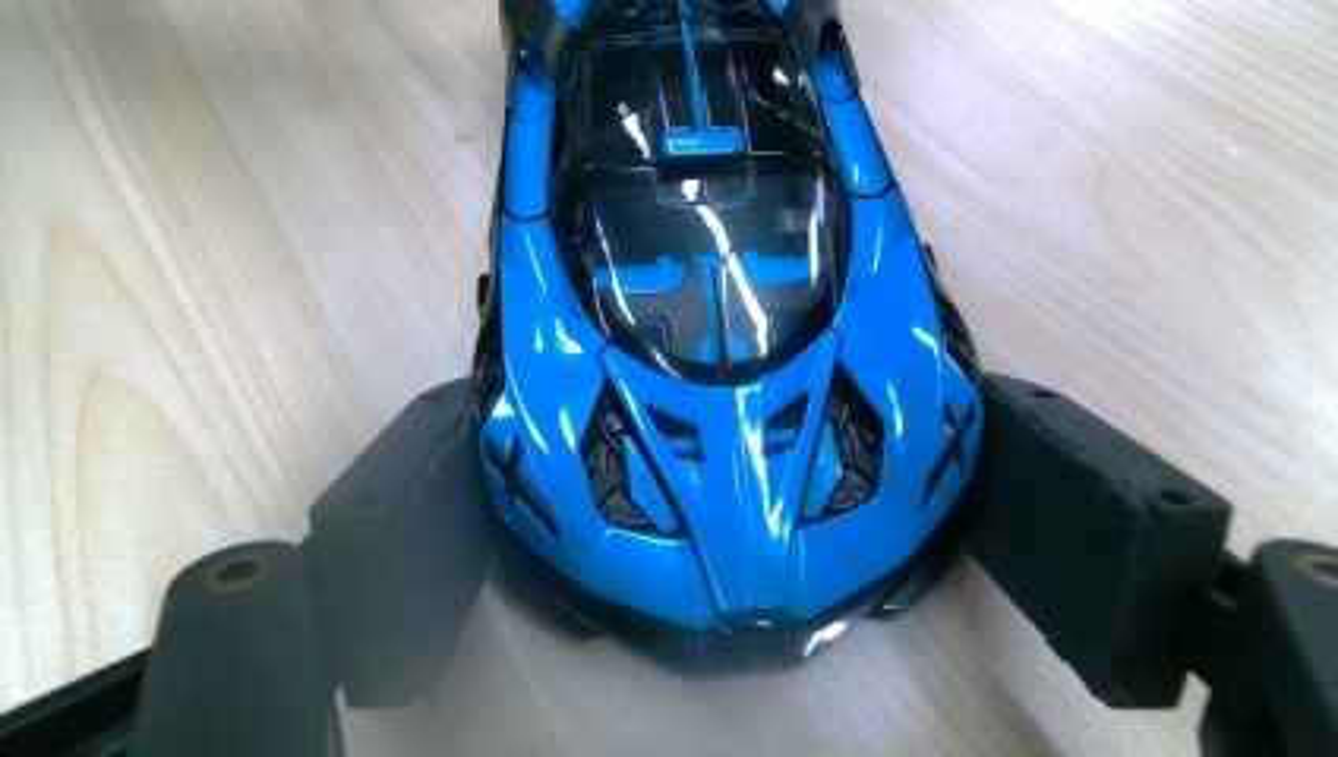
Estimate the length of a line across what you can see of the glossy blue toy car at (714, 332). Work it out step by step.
Real span ≈ 6.0 cm
Endpoints: (481, 332), (967, 332)
Span in the image = 967 - 481 = 486 px
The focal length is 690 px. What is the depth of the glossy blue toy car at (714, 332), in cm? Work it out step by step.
Depth = focal length × real span / span in the image = 690 × 6.0 / 486 = 8.5 cm
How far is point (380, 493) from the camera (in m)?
0.065
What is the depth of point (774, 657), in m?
0.083
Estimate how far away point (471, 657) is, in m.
0.094
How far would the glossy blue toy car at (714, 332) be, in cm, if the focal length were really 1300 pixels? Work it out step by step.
Depth = focal length × real span / span in the image = 1300 × 6.0 / 486 = 16.0 cm
